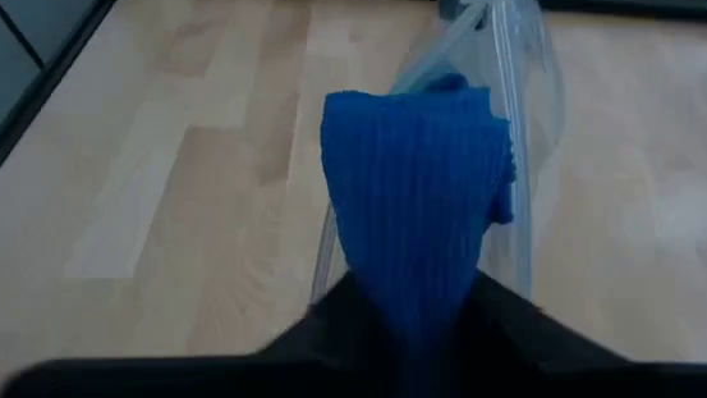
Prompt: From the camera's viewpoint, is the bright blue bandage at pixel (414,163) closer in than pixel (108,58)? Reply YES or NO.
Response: YES

